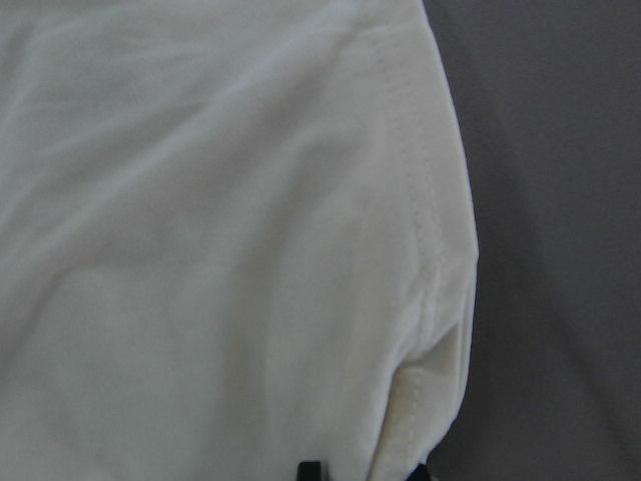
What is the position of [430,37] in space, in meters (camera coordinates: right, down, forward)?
(0.035, -0.064, 0.148)

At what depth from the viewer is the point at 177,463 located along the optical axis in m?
0.146

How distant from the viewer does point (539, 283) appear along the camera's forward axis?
5.89 inches

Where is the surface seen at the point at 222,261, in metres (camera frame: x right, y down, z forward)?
(-0.031, 0.007, 0.147)

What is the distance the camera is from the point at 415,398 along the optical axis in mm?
136

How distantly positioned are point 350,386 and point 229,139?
8.6 cm

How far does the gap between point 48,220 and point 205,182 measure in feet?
0.165

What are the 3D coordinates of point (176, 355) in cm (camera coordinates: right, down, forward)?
(-4.6, 3.7, 14.6)

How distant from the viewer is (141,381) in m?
0.145

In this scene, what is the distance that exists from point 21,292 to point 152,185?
0.168 ft

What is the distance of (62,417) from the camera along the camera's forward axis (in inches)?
5.76

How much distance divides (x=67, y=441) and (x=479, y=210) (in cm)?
15.2

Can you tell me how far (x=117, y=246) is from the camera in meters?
0.146

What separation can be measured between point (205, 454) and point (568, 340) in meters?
0.120

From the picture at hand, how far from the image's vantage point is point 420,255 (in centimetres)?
14.1

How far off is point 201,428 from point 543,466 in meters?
0.109

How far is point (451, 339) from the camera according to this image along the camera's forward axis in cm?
14.0

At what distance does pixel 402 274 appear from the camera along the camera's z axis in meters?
0.141
